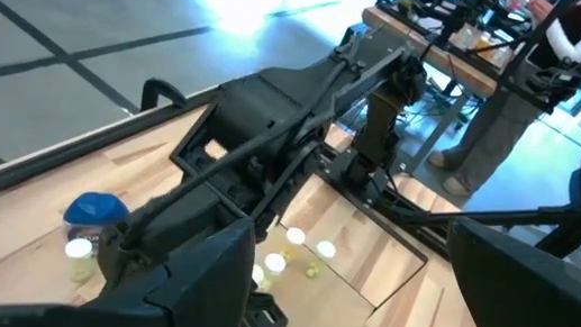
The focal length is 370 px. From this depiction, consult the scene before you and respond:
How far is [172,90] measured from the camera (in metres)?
0.758

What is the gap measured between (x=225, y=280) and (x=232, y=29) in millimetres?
3178

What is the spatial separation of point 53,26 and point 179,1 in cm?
108.3

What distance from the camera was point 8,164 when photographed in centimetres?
54.7

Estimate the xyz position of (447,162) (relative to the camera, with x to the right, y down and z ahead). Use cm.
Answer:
(111.2, -0.7, 249.1)

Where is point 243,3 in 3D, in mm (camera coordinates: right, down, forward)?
(-439, -1504, 3498)

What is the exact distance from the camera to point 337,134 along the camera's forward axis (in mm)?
907

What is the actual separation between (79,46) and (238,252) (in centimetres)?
252.2

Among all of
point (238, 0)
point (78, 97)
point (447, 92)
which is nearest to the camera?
point (78, 97)

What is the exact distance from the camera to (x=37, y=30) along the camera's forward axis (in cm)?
217.1

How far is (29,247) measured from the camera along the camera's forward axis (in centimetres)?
48.6

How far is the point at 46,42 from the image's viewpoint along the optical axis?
2.123 m

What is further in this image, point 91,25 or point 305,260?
point 91,25

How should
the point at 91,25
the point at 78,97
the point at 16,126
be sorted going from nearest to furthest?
the point at 16,126
the point at 78,97
the point at 91,25

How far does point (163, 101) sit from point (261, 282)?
0.487 m

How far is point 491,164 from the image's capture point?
7.246 feet

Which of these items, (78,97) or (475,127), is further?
(475,127)

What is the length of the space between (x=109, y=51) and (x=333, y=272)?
87.19 inches

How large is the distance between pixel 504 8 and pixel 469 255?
94.07 inches

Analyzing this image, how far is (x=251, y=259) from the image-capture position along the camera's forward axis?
0.100m

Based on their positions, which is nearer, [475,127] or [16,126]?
[16,126]

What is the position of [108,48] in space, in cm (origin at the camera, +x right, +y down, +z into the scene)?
(-108.7, -68.6, 227.2)

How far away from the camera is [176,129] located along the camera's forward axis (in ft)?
2.421
